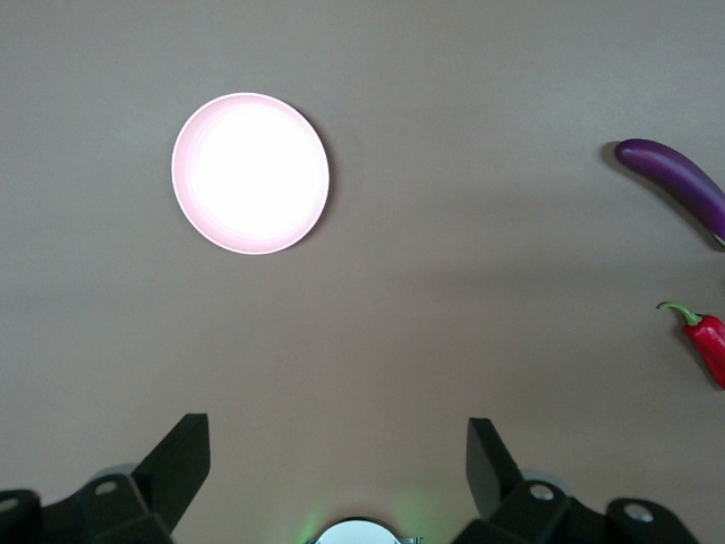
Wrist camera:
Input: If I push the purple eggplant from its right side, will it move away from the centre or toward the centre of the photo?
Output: toward the centre
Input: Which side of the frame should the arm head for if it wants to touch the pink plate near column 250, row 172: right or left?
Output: left
